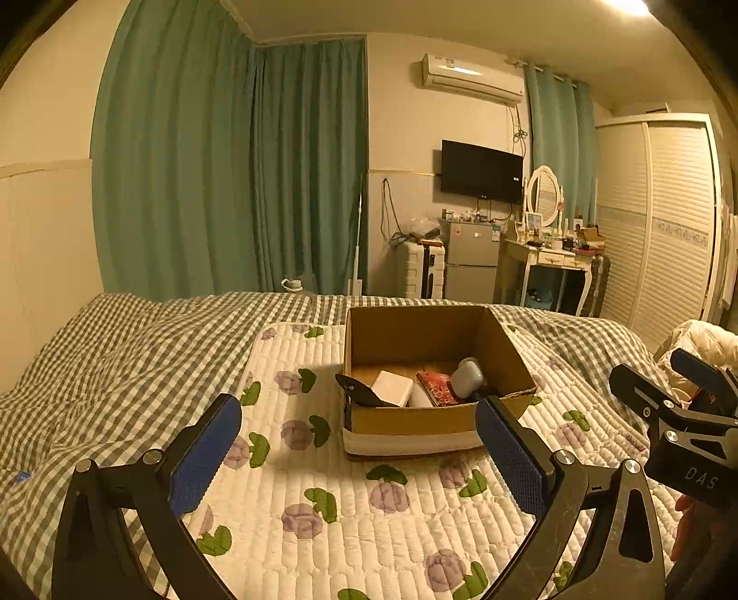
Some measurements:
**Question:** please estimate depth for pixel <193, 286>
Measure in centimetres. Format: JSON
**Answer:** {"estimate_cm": 132.5}

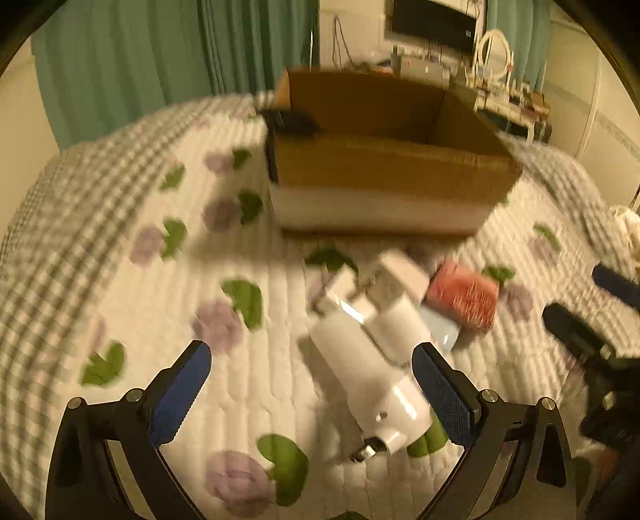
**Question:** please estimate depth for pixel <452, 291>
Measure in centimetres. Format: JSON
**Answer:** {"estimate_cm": 19.0}

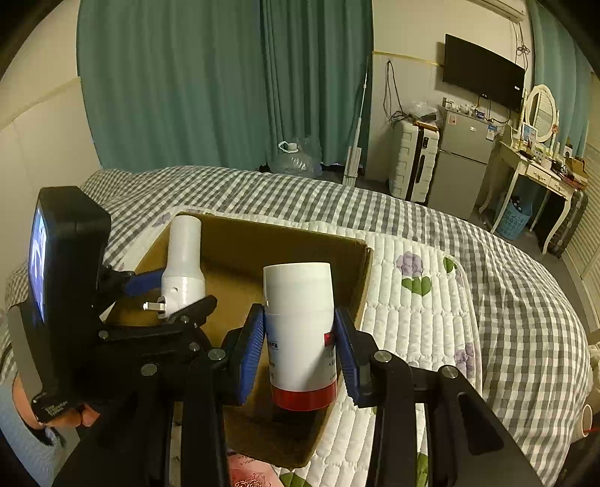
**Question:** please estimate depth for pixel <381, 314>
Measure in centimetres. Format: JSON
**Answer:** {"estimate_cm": 26.8}

